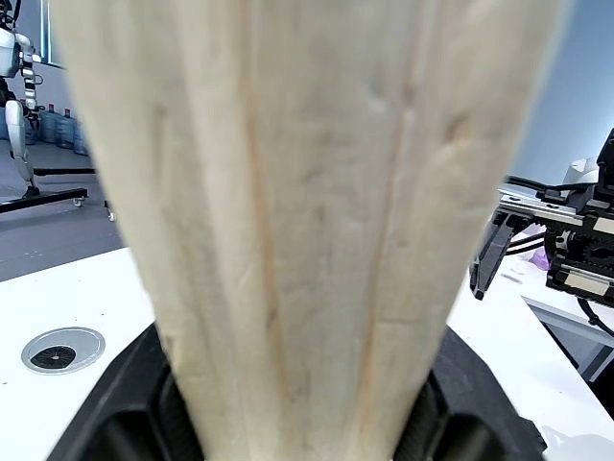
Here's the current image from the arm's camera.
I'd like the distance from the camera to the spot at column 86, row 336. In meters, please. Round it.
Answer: Seen from the camera, the spot at column 86, row 336 lies at a depth of 0.28 m.
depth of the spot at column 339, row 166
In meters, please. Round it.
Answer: The camera is separated from the spot at column 339, row 166 by 0.04 m.
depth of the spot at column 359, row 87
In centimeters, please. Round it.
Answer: The spot at column 359, row 87 appears at a camera distance of 4 cm.
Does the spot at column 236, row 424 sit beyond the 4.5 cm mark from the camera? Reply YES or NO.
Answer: YES
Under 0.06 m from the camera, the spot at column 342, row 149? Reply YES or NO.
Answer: YES
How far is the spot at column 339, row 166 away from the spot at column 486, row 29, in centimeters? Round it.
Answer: The direct distance between the spot at column 339, row 166 and the spot at column 486, row 29 works out to 2 cm.
